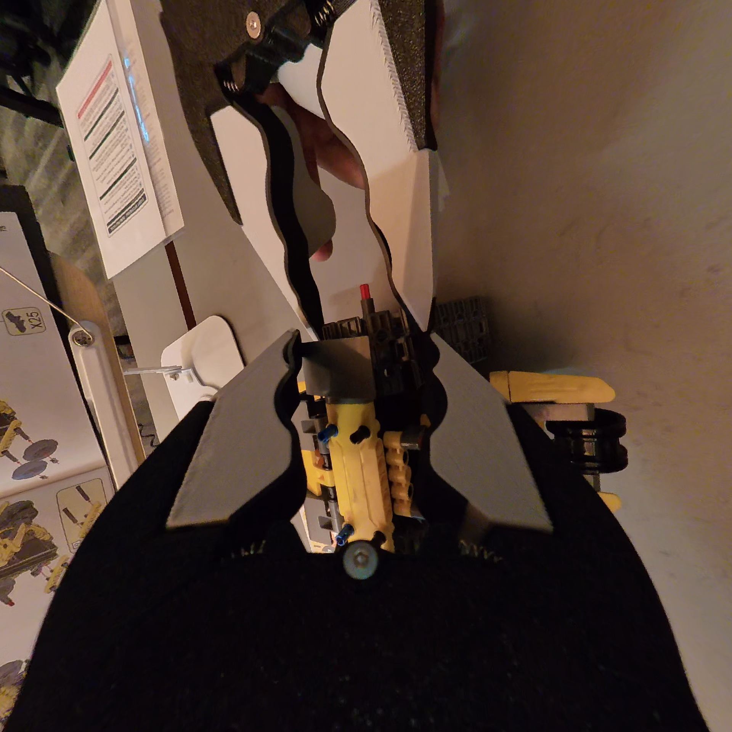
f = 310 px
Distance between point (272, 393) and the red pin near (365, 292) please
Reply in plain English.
About 0.082 m apart.
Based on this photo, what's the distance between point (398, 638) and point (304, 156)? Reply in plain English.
Around 0.174 m, point to point.
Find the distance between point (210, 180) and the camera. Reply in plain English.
Estimated at 0.325 m.
